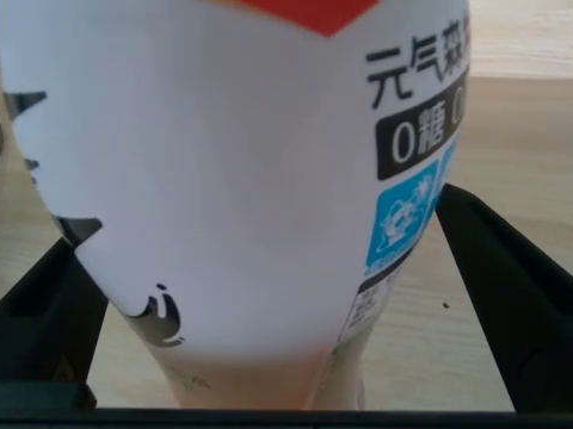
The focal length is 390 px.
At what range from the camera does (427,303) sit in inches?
7.45

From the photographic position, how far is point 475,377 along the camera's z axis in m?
0.164

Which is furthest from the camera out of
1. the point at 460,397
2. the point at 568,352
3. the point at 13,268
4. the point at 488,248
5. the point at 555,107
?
the point at 555,107

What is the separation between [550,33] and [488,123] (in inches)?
4.18

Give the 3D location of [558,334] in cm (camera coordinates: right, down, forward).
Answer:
(5.0, 2.2, 7.5)

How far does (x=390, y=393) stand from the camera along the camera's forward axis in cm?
15.9

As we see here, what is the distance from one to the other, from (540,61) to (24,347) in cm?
41.1

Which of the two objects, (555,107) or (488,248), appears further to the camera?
(555,107)

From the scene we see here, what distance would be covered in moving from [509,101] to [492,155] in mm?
83

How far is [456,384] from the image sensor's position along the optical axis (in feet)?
0.532

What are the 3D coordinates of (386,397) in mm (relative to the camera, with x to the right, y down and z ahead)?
(40, 73, 158)

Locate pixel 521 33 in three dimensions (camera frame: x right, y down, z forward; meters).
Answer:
(0.193, -0.150, 0.333)

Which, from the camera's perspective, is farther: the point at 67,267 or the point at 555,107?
the point at 555,107

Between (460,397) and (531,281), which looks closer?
(531,281)

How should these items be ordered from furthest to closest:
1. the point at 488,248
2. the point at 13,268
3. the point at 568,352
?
the point at 13,268 → the point at 488,248 → the point at 568,352

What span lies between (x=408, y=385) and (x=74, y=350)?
132 millimetres

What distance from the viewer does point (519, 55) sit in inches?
13.48

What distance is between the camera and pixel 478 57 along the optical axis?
35.1 cm

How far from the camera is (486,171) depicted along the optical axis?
0.260 meters

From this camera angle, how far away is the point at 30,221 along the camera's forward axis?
241 millimetres

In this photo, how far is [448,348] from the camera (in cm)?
17.3

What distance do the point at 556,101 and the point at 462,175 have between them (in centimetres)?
13.3

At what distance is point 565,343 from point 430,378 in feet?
0.331
